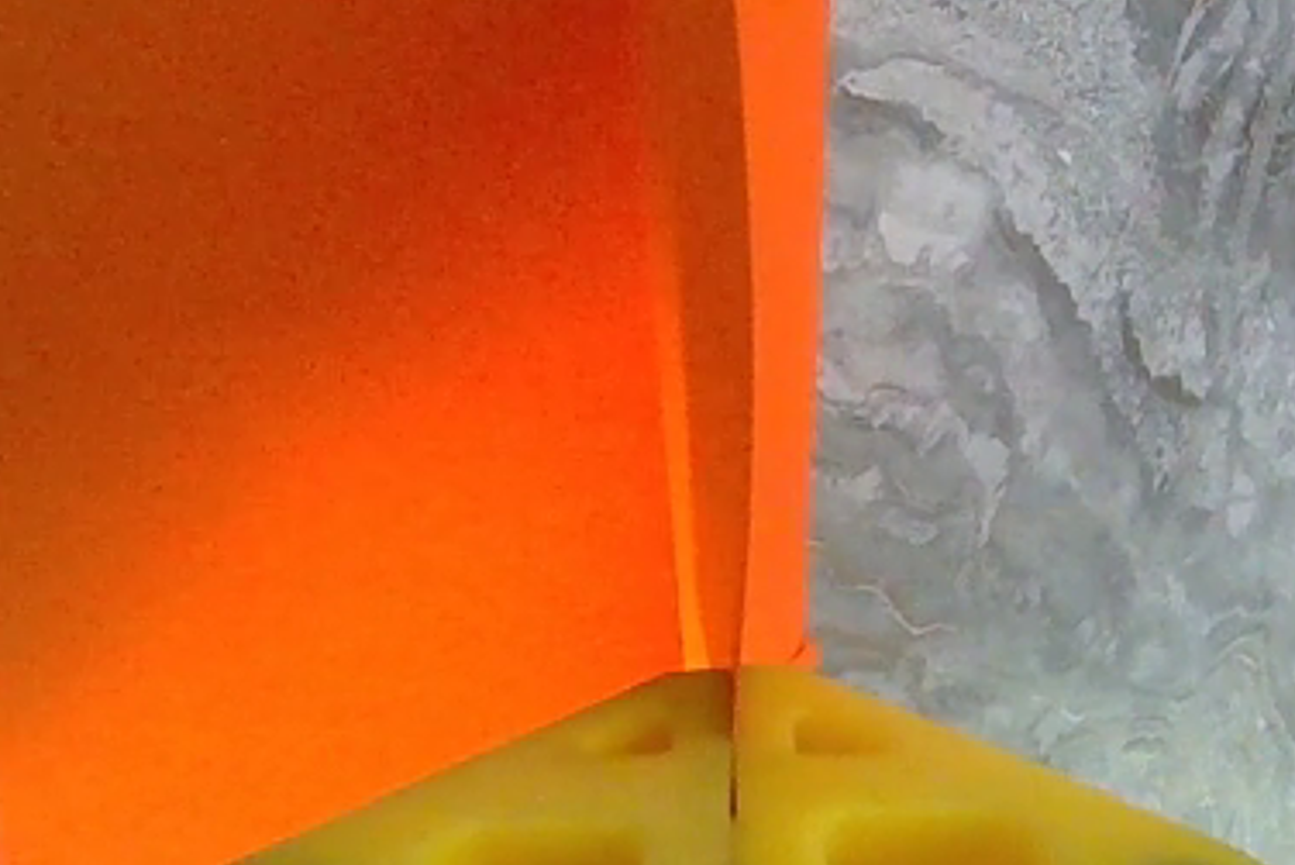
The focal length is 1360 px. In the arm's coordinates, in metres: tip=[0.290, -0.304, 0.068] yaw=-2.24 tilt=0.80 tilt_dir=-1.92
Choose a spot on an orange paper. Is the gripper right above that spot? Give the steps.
Orange paper: pixel (377, 146)
Spot straight below the gripper: (359, 527)
Gap right in the image ≈ 0.003 m
Gap up in the image ≈ 0.035 m
Image right, in the arm's axes = (cos(yaw), sin(yaw)) = (cos(-2.24), sin(-2.24)) = (-0.620, -0.784)
Image up, in the arm's axes = (-sin(yaw), cos(yaw)) = (0.784, -0.620)
Move = gap right × image right + gap up × image up = 0.003 × (-0.620, -0.784) + 0.035 × (0.784, -0.620) = (0.026, -0.024) m
New position = tip + move = (0.290, -0.304) + (0.026, -0.024) = (0.316, -0.328) m
Length of the move = √(0.026² + (-0.024)²) = 0.035 m
Lined up (within 0.02 m)? 0.035 ≥ 0.02, so no
